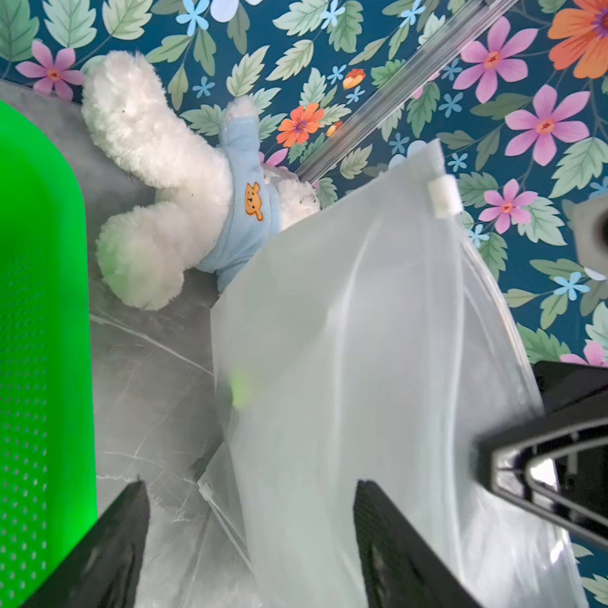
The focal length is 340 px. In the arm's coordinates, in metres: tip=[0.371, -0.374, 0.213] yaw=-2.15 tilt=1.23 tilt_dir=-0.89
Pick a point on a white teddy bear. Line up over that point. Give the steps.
White teddy bear: at (219, 210)
Where the gripper would land: (59, 543)
Error right in the image ≈ 0.041 m
Error up in the image ≈ 0.254 m
Image right, in the arm's axes = (cos(yaw), sin(yaw)) = (cos(-2.15), sin(-2.15)) = (-0.547, -0.837)
Image up, in the arm's axes = (-sin(yaw), cos(yaw)) = (0.837, -0.547)
Move = error right * image right + error up * image up = 0.041 * (-0.547, -0.837) + 0.254 * (0.837, -0.547) = (0.190, -0.173) m
Goal = tip + move = (0.371, -0.374) + (0.190, -0.173) = (0.561, -0.547) m
Distance to move = sqrt(0.190^2 + (-0.173)^2) = 0.257 m
Lined up to begin with (within 0.02 m)? 0.257 >= 0.02, so no
